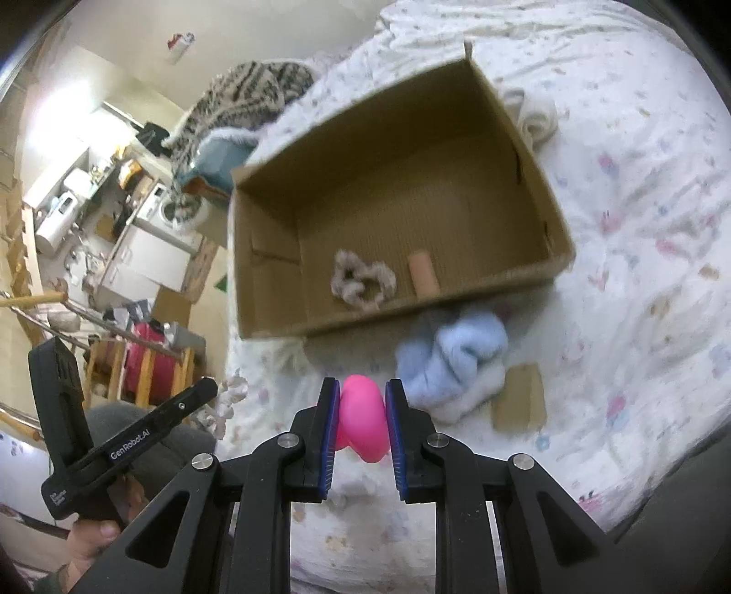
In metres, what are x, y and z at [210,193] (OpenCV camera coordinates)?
(-0.353, -0.286, 0.536)

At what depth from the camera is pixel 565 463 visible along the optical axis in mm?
129

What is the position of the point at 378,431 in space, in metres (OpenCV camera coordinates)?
(0.006, 0.048, 0.111)

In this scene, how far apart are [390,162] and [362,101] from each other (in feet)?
0.334

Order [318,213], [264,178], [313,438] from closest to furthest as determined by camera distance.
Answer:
[313,438] → [264,178] → [318,213]

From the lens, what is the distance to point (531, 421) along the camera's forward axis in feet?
0.526

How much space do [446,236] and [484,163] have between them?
90mm

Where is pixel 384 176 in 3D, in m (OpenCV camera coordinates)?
(0.024, -0.162, 0.294)

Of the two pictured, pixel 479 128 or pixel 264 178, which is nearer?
pixel 479 128

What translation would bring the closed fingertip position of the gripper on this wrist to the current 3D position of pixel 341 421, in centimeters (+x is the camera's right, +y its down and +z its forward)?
(-1.0, 0.7, -1.7)

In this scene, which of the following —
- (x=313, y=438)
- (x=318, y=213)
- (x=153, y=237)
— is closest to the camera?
(x=313, y=438)

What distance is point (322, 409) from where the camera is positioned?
3.81 inches

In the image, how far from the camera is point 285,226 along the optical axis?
34.2 centimetres

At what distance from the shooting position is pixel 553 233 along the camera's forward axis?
150 mm

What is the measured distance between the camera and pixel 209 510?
1.92 inches

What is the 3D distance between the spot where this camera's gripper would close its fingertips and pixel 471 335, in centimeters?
7.3

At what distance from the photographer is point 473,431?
0.189 metres

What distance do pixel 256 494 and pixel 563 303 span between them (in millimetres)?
221

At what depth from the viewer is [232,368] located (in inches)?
14.85

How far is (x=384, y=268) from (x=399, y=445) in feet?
0.727

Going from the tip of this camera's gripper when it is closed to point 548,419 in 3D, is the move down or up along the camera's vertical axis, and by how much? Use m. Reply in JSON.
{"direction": "down", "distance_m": 0.034}

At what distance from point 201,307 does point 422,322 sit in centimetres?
211.5

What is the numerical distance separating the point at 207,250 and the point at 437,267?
105.97 inches

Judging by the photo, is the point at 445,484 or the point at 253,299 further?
the point at 253,299

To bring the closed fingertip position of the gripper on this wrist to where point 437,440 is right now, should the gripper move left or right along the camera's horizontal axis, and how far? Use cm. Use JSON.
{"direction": "right", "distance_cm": 2.1}

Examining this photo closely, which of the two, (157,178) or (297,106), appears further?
(157,178)

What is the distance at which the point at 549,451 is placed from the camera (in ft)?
0.464
